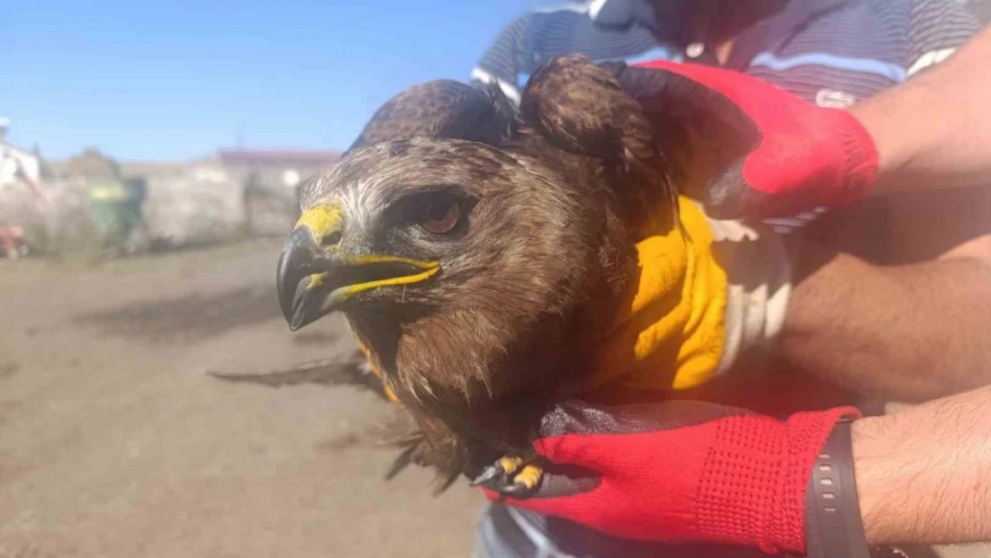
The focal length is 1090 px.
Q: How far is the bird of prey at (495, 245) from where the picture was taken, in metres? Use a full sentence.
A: The bird of prey at (495, 245) lies at roughly 0.673 metres from the camera.
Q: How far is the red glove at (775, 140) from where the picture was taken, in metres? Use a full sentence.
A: The red glove at (775, 140) lies at roughly 0.665 metres from the camera.
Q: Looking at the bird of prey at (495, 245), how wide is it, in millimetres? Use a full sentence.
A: For the bird of prey at (495, 245), the width is 198 millimetres.
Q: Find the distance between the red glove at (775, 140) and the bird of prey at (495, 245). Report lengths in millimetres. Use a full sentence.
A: Taking depth into account, the red glove at (775, 140) and the bird of prey at (495, 245) are 183 millimetres apart.
